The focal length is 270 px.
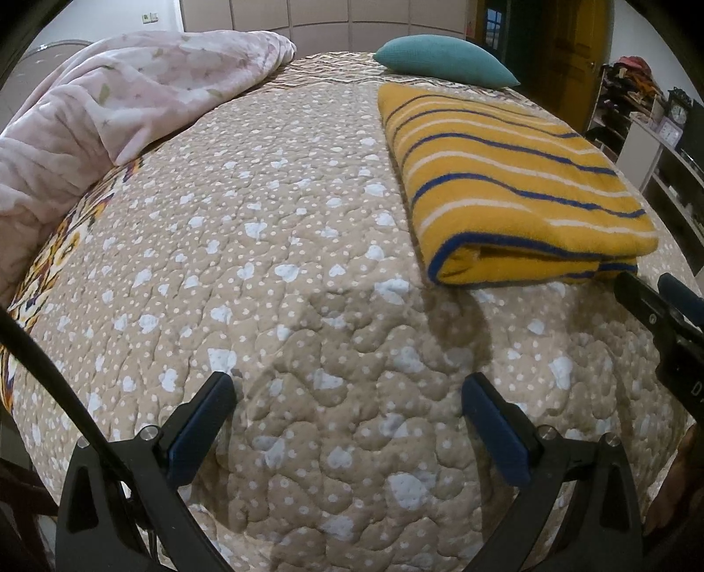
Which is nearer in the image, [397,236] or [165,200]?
[397,236]

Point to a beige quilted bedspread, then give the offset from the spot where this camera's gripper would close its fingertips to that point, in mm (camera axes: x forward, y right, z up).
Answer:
(263, 263), offset (27, -50, 54)

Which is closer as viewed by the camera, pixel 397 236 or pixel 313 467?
pixel 313 467

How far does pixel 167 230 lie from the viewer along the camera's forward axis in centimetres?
18.6

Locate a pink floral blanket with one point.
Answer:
(115,101)

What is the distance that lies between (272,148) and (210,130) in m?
0.188

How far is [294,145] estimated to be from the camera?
0.256m

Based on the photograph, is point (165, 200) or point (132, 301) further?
point (165, 200)

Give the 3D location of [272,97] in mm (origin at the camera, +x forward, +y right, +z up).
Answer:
(411, -146, 384)

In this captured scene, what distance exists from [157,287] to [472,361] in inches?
7.58

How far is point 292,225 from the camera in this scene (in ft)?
0.587

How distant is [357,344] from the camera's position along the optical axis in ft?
0.409

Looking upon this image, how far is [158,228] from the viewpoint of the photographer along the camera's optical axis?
18.9cm

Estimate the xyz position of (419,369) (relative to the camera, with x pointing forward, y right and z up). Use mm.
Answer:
(115, 32, -33)

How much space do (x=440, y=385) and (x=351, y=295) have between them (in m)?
0.064

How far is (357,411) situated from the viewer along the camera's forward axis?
105 millimetres

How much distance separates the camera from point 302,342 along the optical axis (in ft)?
0.413

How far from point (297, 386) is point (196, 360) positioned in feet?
0.180

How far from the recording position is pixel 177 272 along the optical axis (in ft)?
0.515
